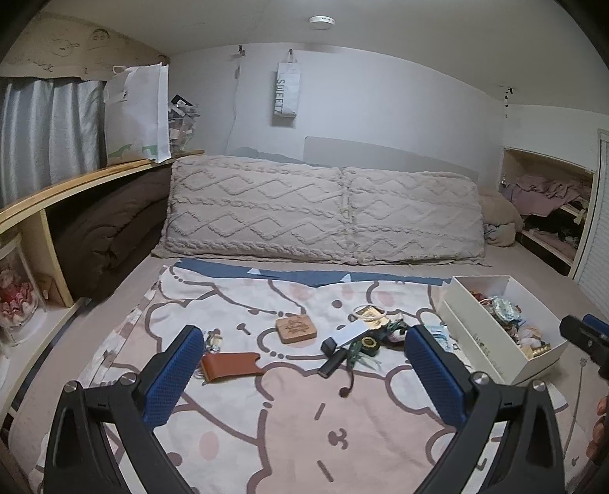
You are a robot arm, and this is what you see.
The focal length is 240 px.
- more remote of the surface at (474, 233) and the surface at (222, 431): the surface at (474, 233)
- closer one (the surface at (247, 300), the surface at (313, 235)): the surface at (247, 300)
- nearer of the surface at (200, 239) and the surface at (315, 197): the surface at (200, 239)
